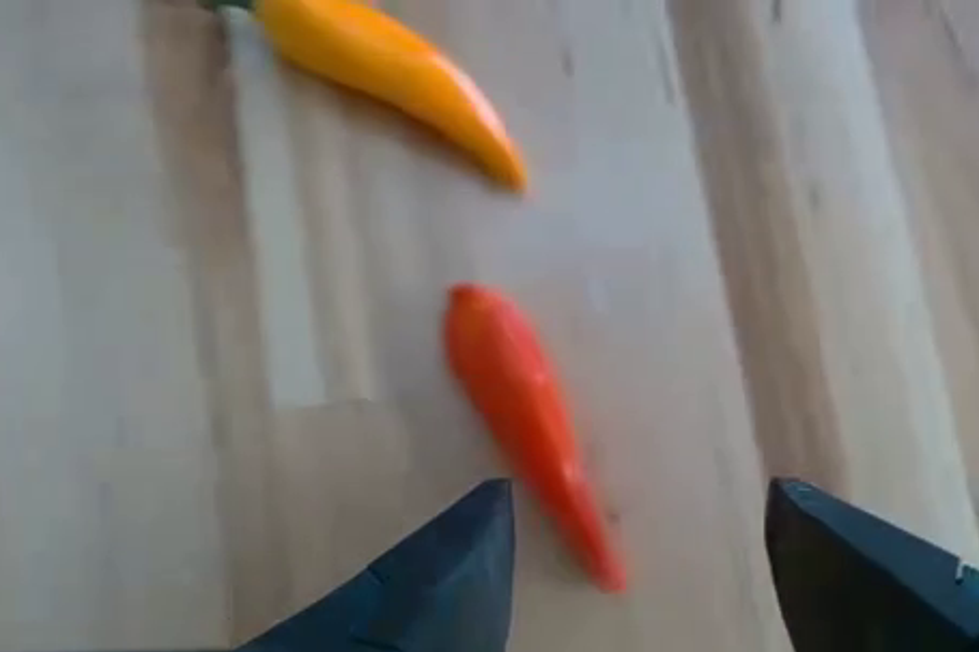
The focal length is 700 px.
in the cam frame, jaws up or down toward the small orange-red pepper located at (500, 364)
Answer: Up
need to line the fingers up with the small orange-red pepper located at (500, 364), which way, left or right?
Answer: Left
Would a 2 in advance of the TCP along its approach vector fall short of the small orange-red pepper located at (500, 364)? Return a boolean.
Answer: False
